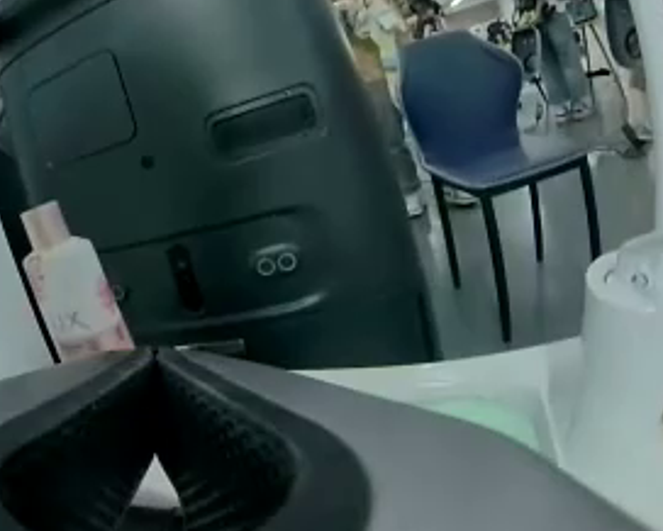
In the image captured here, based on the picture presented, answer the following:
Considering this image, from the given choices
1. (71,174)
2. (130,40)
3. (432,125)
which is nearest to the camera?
(130,40)

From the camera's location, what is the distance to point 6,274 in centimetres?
36.5

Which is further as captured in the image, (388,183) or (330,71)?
(388,183)

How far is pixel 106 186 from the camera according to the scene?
386 mm

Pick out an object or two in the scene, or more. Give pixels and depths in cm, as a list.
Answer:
- dark bin (208, 144): 38.0 cm

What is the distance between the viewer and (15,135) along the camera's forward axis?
361 mm

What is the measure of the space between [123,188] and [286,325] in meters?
0.261

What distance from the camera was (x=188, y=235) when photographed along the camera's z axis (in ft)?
1.366

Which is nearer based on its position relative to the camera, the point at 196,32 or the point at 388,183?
the point at 196,32

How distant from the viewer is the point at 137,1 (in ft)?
1.007

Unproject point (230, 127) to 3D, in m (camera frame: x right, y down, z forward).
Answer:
(-0.103, -0.149, 0.377)

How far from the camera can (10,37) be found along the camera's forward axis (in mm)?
302

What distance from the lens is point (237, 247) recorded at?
42.6cm

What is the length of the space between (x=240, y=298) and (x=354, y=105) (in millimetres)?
261

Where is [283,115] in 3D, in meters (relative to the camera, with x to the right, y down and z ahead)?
(-0.043, -0.160, 0.384)

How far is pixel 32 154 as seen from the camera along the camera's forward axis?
0.369 meters

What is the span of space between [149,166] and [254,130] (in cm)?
13.3

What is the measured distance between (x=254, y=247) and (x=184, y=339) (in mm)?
160
